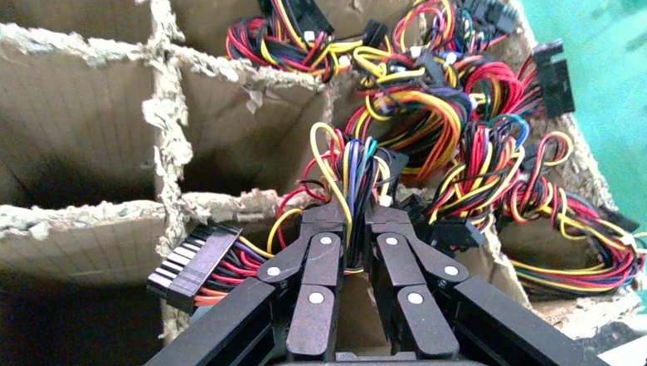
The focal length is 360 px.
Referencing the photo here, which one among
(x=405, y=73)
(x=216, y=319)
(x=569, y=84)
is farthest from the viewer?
(x=569, y=84)

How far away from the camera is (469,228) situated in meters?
0.180

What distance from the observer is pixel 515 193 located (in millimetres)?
228

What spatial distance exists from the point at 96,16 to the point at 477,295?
0.810 ft

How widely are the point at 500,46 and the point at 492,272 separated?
7.16 inches

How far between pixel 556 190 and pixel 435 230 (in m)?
0.105

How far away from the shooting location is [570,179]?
257mm

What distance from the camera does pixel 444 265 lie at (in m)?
0.098

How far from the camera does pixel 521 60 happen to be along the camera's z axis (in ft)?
0.901

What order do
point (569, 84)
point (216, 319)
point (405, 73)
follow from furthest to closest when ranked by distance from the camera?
point (569, 84)
point (405, 73)
point (216, 319)

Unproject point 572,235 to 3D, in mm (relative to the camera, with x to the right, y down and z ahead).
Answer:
(166, 35, 237)

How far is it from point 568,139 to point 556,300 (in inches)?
4.39

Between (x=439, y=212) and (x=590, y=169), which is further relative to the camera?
(x=590, y=169)

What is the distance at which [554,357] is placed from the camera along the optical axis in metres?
0.068

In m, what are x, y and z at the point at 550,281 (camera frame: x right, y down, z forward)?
(0.152, 0.066, 0.236)

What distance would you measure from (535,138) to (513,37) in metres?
0.082

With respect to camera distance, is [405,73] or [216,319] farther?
[405,73]

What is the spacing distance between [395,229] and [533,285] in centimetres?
18.1

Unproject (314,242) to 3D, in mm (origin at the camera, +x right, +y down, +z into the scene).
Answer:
(-3, 19, 112)

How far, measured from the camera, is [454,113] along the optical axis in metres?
0.162

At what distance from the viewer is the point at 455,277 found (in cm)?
9.3

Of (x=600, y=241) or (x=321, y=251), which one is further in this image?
(x=600, y=241)

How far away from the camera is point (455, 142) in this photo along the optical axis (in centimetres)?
17.2
